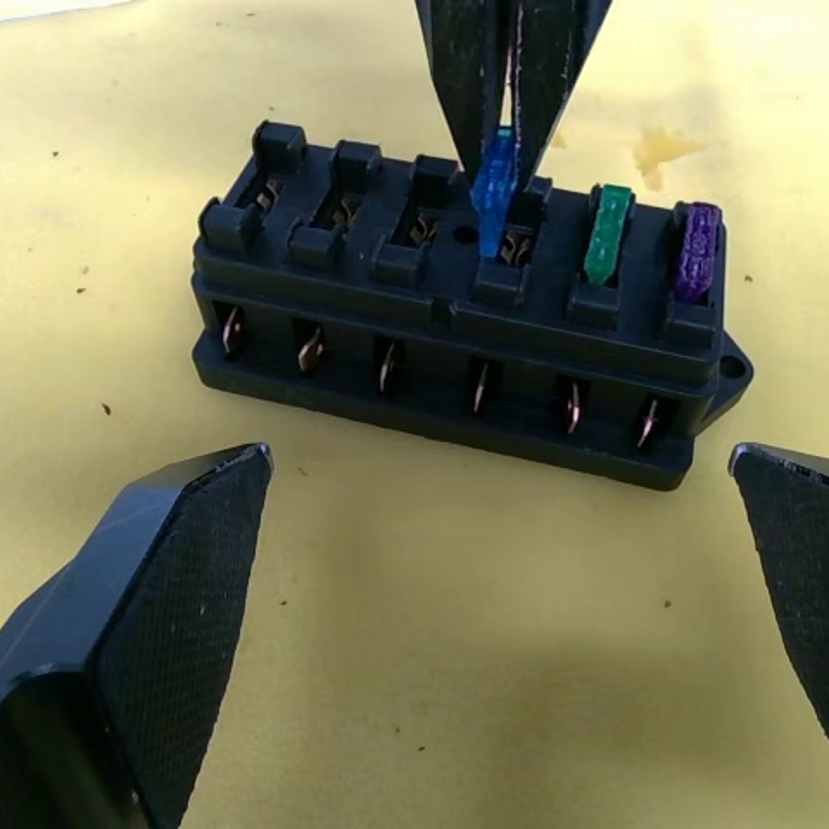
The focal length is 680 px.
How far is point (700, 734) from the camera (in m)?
0.10
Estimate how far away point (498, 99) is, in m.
0.11
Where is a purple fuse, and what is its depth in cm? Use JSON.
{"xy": [703, 216], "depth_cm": 11.7}
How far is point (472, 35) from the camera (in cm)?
10.3
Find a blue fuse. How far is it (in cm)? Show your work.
Location: (493, 190)
Edge pixels: (481, 257), (503, 127)
Span in pixels = sqrt((503 - 481)^2 + (257 - 127)^2) = 132 px
Real span ≈ 2.2 cm
Distance from the camera = focal length * real span / span in pixels = 680 * 2.2 / 132 = 11.3 cm
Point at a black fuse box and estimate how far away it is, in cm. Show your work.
Location: (351, 297)
Edge pixels: (199, 239), (749, 364)
Span in pixels = sqrt((749 - 199)^2 + (364 - 239)^2) = 564 px
Real span ≈ 10.3 cm
Distance from the camera = focal length * real span / span in pixels = 680 * 10.3 / 564 = 12.4 cm
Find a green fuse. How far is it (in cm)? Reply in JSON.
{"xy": [603, 249], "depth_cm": 11.4}
